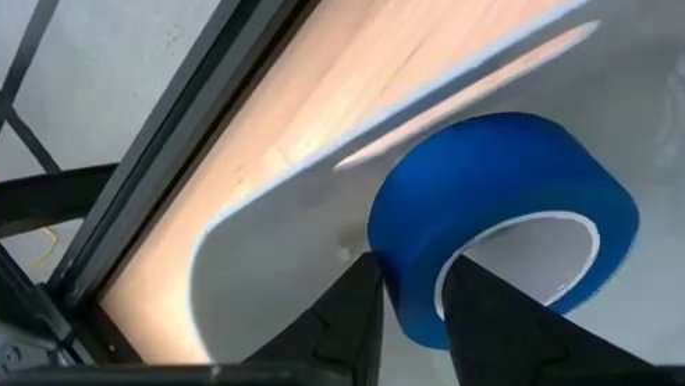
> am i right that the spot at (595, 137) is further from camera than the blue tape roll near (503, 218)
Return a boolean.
True
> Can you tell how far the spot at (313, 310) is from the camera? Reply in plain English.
Maybe 75 millimetres.
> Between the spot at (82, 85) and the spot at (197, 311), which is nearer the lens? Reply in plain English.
The spot at (197, 311) is closer to the camera.
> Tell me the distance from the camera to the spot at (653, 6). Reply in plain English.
I'd estimate 108 millimetres.
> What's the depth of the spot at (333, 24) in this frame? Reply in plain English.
The spot at (333, 24) sits about 154 millimetres away.
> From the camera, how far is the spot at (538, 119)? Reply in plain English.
I'd say 103 millimetres.
